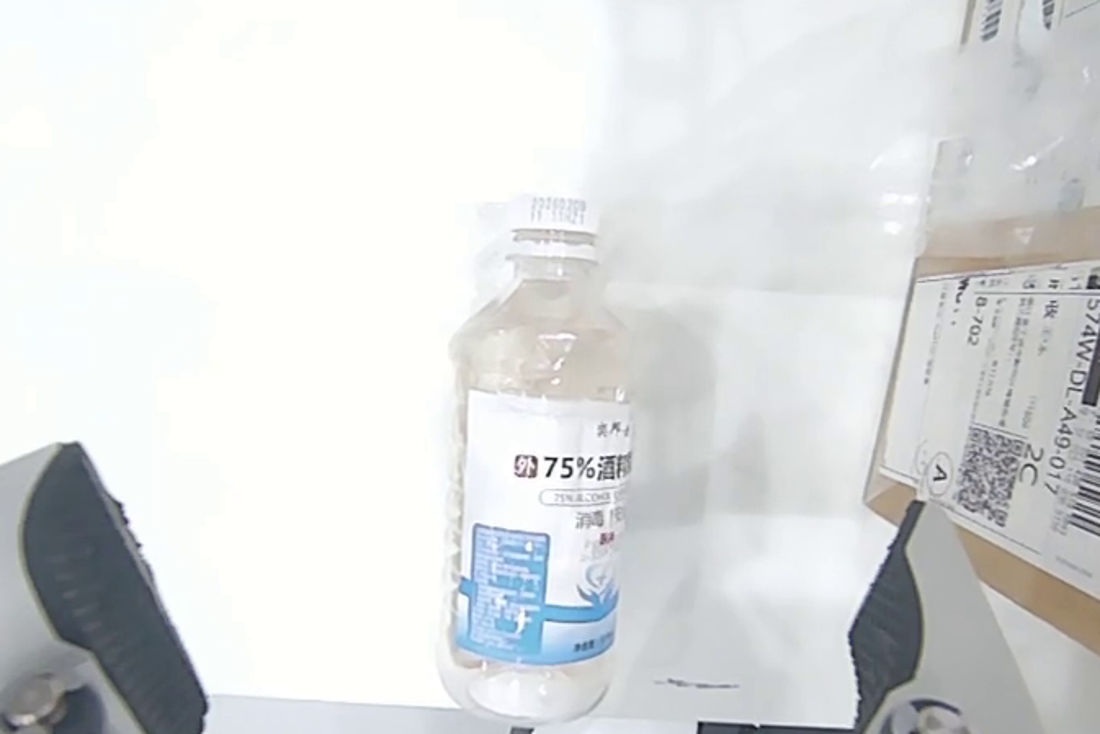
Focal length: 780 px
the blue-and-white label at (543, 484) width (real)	5 cm
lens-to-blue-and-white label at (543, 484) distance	25 cm
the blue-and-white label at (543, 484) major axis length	9 cm
